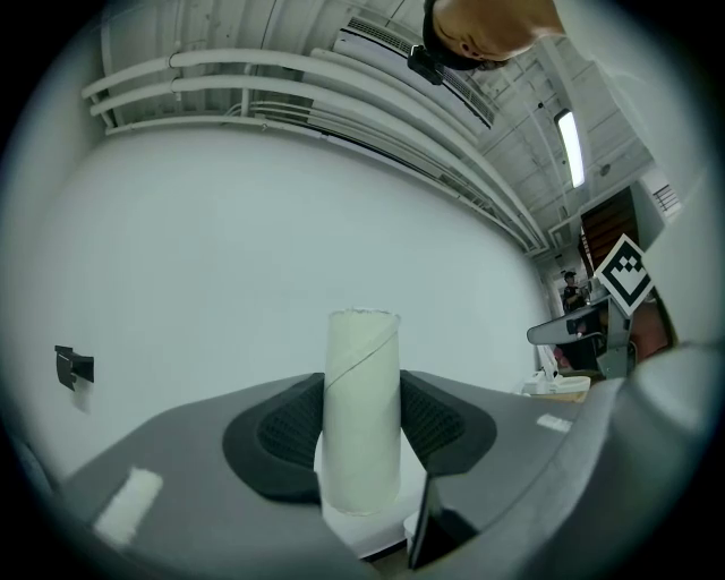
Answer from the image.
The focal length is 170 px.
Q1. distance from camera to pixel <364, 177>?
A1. 1.017 meters.

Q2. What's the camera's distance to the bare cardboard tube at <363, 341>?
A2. 0.100 meters.

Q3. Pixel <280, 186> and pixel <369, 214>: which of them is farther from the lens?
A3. Pixel <369, 214>.

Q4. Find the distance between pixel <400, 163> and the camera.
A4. 1.108 meters.

